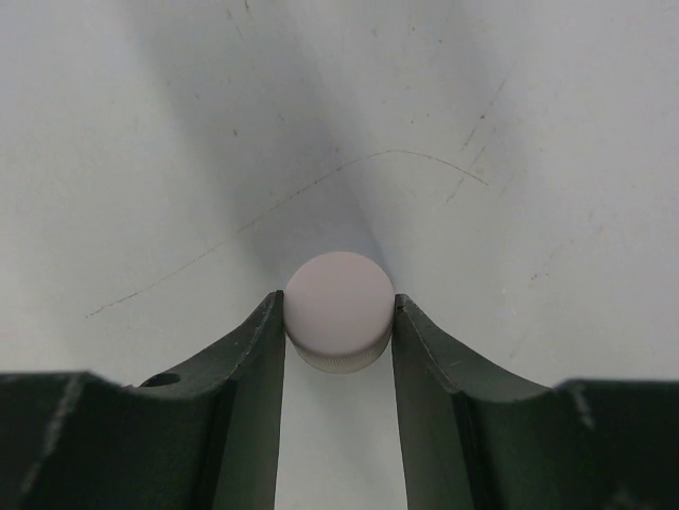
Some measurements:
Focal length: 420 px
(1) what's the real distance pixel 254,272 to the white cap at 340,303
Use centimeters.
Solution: About 4 centimetres apart.
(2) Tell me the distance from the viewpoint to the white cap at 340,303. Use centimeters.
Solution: The camera is 14 centimetres from the white cap at 340,303.
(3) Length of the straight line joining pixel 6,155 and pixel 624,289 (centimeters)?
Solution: 24 centimetres or so.
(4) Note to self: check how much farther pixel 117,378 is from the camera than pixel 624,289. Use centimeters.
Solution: Roughly 3 centimetres farther from the camera.
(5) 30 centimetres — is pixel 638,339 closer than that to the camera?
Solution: yes
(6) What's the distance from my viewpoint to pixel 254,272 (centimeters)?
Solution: Its depth is about 16 centimetres.
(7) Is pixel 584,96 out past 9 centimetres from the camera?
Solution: yes
